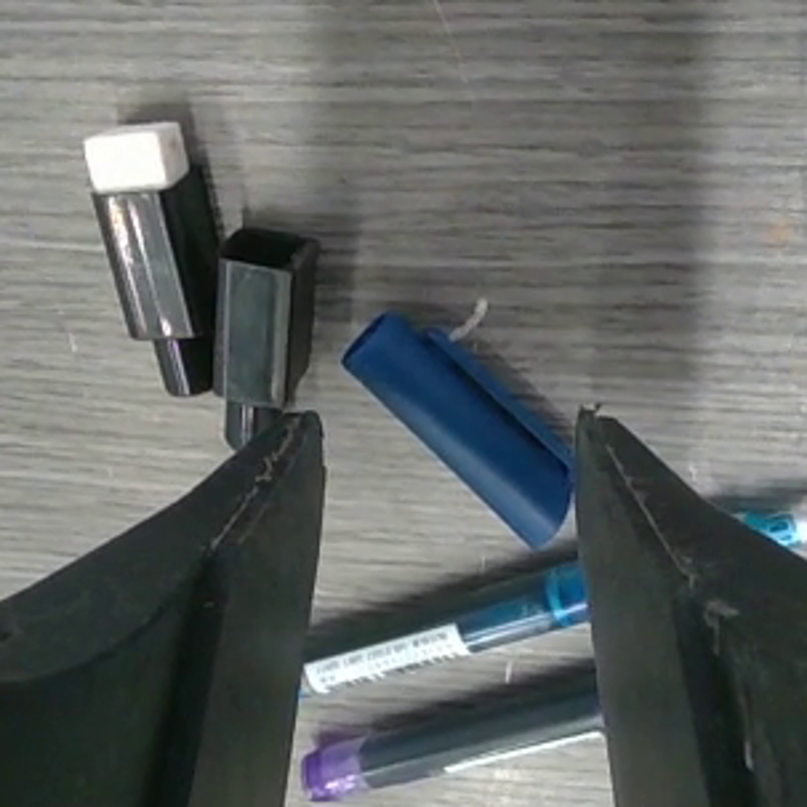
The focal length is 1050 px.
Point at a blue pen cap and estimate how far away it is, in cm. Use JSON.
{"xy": [443, 395], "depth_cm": 15.4}
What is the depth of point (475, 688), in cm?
18.8
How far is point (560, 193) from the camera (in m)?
0.15
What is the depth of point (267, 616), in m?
0.10
